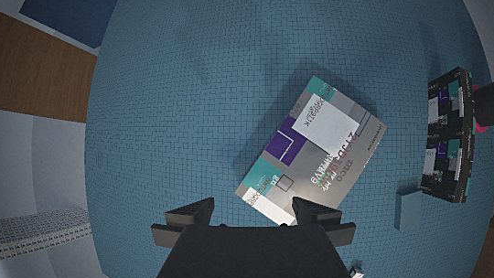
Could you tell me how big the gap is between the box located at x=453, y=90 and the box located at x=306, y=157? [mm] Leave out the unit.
98
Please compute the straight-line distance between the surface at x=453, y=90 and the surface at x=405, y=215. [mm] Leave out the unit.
189
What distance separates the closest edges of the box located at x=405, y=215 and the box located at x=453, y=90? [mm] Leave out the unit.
7
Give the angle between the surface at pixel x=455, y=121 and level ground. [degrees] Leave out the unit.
90
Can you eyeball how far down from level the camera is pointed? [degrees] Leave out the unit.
76
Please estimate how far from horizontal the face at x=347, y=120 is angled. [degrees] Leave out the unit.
0
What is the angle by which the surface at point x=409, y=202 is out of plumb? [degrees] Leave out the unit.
90
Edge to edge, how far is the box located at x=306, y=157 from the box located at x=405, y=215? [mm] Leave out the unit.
83
